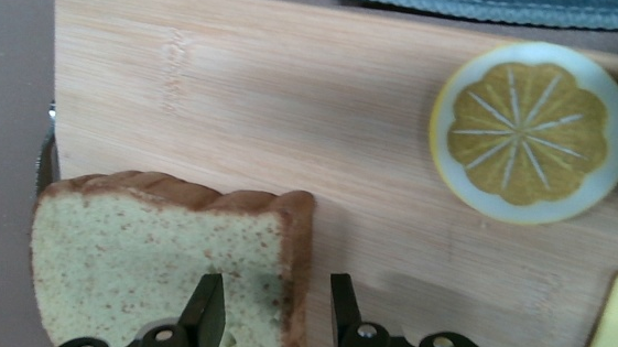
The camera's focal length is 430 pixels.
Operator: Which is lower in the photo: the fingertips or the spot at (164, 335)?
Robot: the spot at (164, 335)
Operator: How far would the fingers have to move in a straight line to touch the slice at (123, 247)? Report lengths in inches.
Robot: 2.9
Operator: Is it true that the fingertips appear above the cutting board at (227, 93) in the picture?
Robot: no
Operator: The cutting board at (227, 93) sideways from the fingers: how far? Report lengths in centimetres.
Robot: left: 2.0
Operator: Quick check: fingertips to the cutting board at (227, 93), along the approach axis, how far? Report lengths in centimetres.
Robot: 2.0
